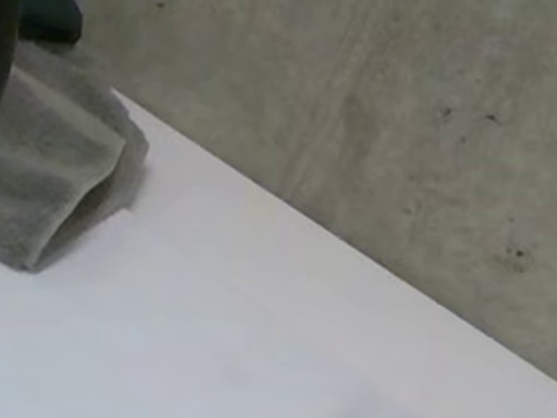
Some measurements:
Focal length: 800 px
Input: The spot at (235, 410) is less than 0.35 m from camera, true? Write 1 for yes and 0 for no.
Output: 0
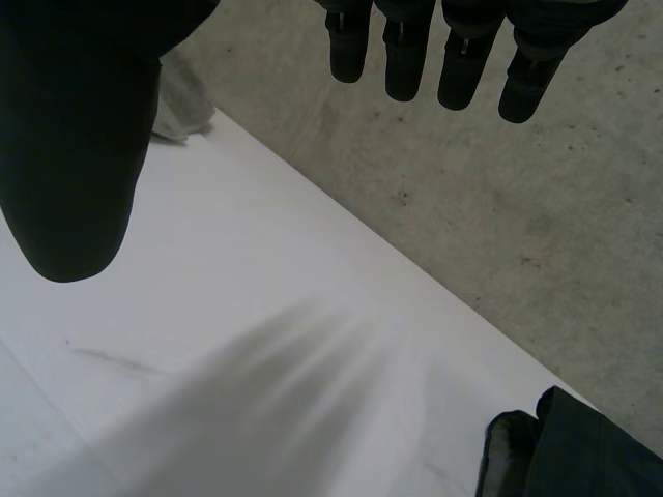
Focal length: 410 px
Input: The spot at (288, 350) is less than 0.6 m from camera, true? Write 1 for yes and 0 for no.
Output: 1
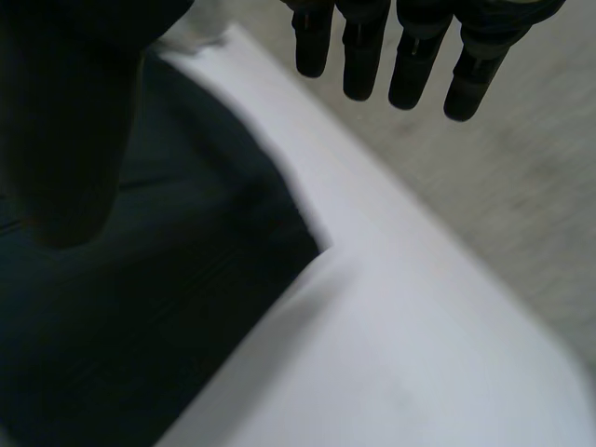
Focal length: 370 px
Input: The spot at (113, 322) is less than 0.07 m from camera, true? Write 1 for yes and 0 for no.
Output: 0
